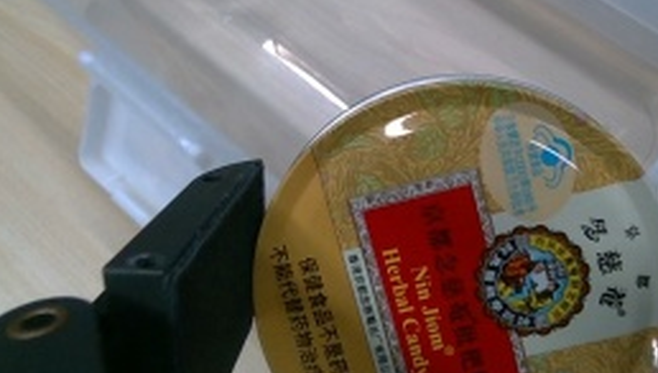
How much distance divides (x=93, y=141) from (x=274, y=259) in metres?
0.18

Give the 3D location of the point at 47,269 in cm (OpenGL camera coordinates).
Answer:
(-13.1, -3.8, -28.3)

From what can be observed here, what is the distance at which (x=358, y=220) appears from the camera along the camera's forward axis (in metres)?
0.08

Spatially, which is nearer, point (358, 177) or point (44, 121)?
point (358, 177)

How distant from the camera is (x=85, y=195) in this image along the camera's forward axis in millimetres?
296

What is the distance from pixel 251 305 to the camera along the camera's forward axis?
0.09 meters

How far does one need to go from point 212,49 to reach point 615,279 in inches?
11.32

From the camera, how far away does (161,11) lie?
1.107ft

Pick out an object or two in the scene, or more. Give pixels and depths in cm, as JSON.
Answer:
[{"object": "round candy tin", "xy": [478, 274], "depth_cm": 7.4}]

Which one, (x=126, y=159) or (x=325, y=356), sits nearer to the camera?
(x=325, y=356)

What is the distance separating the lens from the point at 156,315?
0.213ft

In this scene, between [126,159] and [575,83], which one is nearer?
[126,159]

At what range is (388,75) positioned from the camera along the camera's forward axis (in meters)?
0.30

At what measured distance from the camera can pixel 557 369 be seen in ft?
0.24

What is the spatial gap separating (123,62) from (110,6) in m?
0.17

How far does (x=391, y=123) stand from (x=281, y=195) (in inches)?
0.71

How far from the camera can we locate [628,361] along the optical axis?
71mm

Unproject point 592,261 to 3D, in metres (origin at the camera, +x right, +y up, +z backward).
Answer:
(0.036, -0.010, -0.072)
